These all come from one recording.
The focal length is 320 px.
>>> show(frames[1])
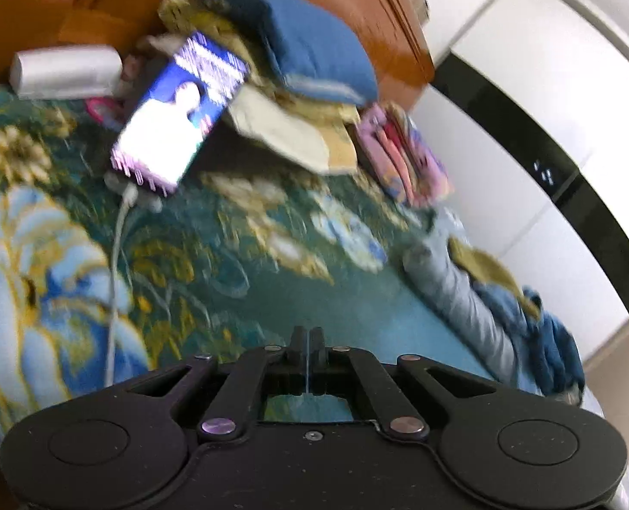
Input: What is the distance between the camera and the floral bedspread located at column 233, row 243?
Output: 35 cm
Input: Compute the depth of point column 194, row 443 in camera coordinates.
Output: 6 cm
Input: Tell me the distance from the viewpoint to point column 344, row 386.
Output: 10 cm
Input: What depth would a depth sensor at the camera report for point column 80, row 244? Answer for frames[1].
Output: 20 cm
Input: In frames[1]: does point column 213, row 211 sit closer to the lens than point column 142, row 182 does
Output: No
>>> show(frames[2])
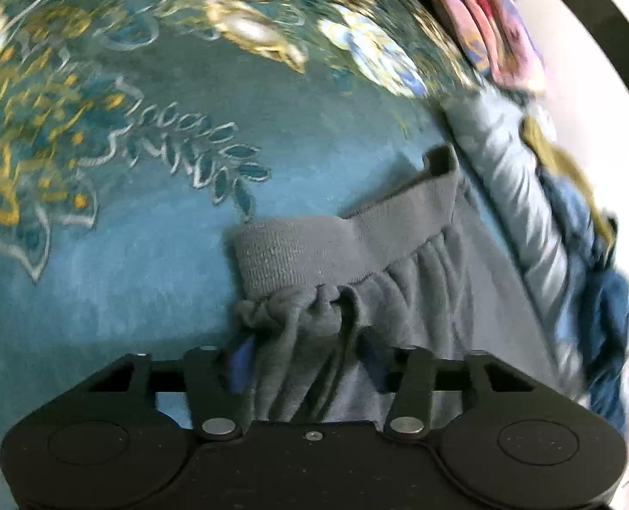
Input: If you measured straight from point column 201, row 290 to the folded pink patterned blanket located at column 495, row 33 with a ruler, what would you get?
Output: 102 cm
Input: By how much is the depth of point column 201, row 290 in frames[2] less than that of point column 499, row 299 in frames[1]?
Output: 45 cm
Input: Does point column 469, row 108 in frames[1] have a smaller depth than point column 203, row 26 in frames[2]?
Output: No
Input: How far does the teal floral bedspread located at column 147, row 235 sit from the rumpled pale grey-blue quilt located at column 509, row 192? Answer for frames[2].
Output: 42 cm
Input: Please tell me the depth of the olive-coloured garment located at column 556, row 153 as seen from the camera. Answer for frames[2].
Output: 59 cm
